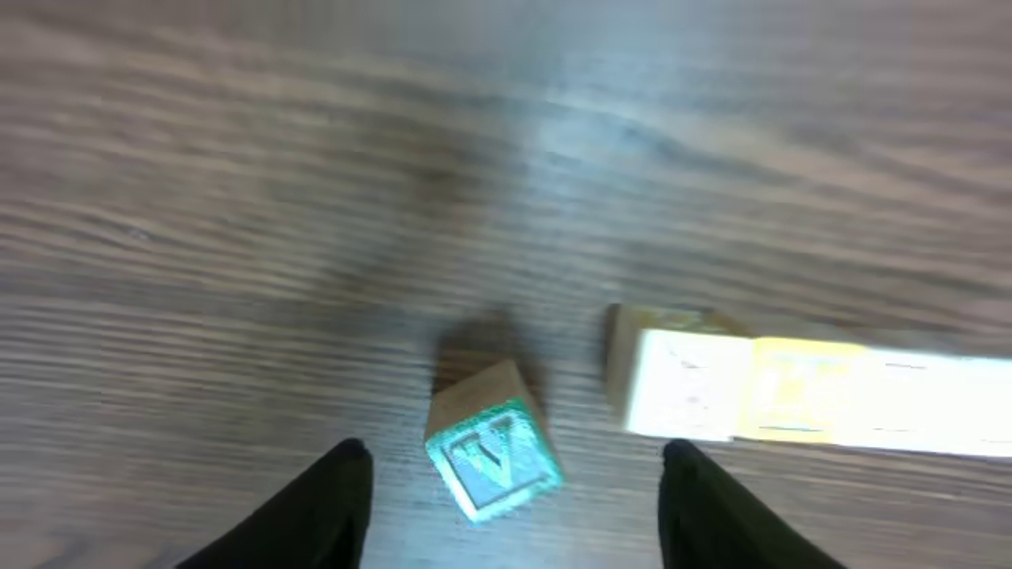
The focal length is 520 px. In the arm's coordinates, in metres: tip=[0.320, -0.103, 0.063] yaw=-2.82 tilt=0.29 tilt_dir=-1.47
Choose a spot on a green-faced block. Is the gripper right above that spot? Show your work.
Green-faced block: pixel (494, 448)
Spot straight below the gripper: (493, 386)
Gap right in the image: about 0.000 m
Gap up in the image: about -0.014 m
Image right, in the arm's axes = (cos(yaw), sin(yaw)) = (cos(-2.82), sin(-2.82)) = (-0.949, -0.316)
Image up, in the arm's axes = (-sin(yaw), cos(yaw)) = (0.316, -0.949)
Move = gap right * image right + gap up * image up = 0.000 * (-0.949, -0.316) + (-0.014) * (0.316, -0.949) = (-0.004, 0.013) m
New position = tip + move = (0.320, -0.103) + (-0.004, 0.013) = (0.316, -0.090) m
Distance to move = sqrt((-0.004)^2 + 0.013^2) = 0.014 m
Lined up (within 0.02 m)? 0.014 < 0.02, so yes
